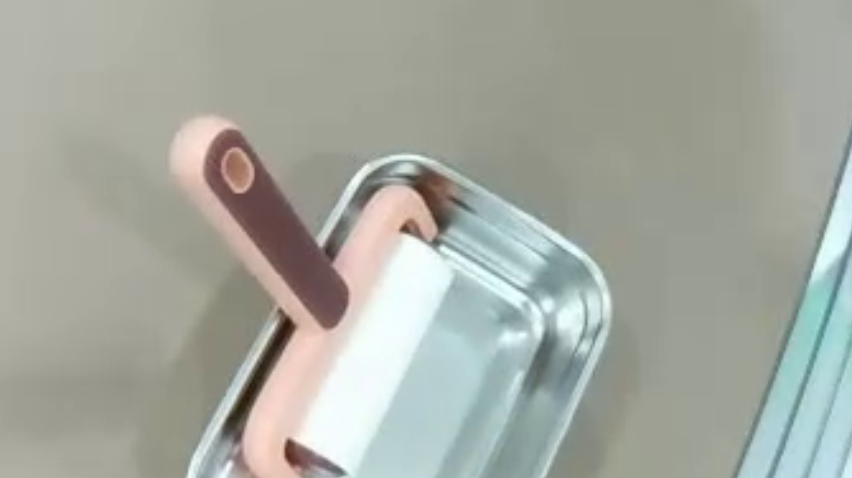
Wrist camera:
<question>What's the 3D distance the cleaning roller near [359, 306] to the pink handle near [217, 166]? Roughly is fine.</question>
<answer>11 cm</answer>
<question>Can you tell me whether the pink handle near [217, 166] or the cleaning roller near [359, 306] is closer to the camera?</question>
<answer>the pink handle</answer>
